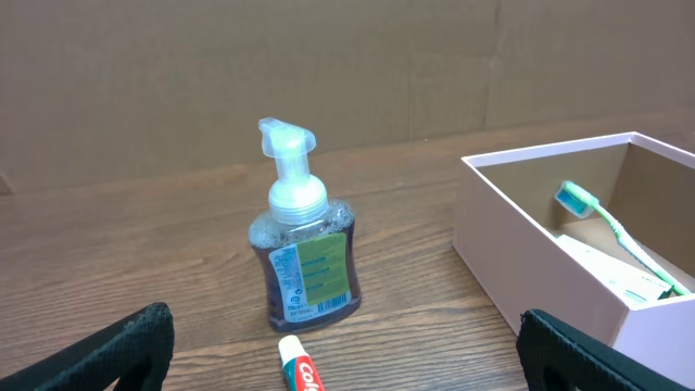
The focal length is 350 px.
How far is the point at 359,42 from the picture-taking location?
0.546 metres

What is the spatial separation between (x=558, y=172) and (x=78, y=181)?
0.697 metres

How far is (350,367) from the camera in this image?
0.873 ft

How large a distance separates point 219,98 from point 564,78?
60.1 cm

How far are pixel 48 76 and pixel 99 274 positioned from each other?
321mm

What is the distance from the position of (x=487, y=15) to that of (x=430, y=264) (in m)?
0.432

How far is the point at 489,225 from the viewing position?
0.970 ft

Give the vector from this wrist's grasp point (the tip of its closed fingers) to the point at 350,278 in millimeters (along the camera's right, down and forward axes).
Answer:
(2, 34, 196)

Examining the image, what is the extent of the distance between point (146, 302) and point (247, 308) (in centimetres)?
10.5

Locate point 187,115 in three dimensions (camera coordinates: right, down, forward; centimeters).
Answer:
(-25.6, -12.8, 55.6)

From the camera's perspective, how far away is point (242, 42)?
0.518m

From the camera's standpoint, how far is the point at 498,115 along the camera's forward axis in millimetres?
649

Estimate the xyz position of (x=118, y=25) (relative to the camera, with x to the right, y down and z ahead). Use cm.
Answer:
(-31.7, -23.6, 48.1)

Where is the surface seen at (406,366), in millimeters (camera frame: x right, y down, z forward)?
(43, 127, 264)

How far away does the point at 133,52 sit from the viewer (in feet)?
1.640

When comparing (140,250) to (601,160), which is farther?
(140,250)

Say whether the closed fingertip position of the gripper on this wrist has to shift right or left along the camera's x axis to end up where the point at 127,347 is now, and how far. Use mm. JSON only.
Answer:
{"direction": "left", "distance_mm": 47}

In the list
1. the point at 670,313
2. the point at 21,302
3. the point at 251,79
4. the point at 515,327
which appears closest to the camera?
the point at 670,313

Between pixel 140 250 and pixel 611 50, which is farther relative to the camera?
pixel 611 50

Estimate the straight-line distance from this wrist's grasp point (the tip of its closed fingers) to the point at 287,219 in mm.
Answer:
162

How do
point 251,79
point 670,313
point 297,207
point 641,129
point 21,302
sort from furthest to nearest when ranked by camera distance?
1. point 641,129
2. point 251,79
3. point 21,302
4. point 297,207
5. point 670,313

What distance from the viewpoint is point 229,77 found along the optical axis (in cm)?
53.9

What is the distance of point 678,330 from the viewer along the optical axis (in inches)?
7.30

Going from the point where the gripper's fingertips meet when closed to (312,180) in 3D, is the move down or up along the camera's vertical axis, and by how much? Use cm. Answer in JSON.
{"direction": "up", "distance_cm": 4.5}

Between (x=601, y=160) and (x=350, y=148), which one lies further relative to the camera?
(x=350, y=148)

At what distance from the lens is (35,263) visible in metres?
0.407

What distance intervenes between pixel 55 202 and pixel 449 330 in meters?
0.598
